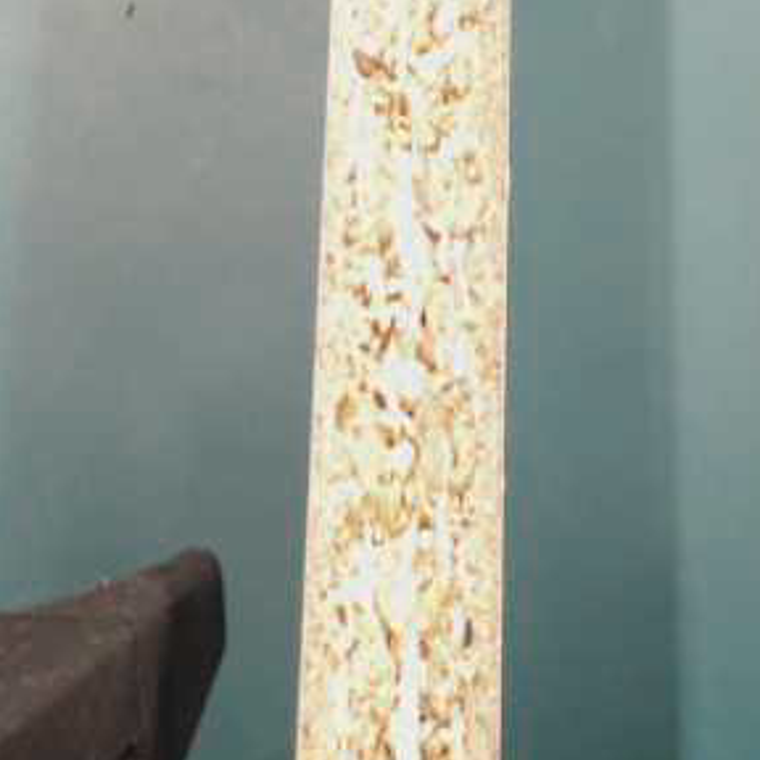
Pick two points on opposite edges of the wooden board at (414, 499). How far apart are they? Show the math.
Actual size ≈ 1.5 cm
Opposite edges: (309, 498), (502, 500)
Apparent size = √((502 − 309)² + (500 − 498)²) = 193 px
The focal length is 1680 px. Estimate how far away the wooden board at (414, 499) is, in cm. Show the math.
Depth = focal length × actual size ÷ apparent size = 1680 × 1.5 ÷ 193 = 13.1 cm
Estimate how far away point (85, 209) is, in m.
0.197
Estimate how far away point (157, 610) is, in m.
0.135
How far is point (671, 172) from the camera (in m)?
0.198
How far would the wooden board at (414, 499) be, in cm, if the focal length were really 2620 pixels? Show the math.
Depth = focal length × actual size ÷ apparent size = 2620 × 1.5 ÷ 193 = 20.4 cm
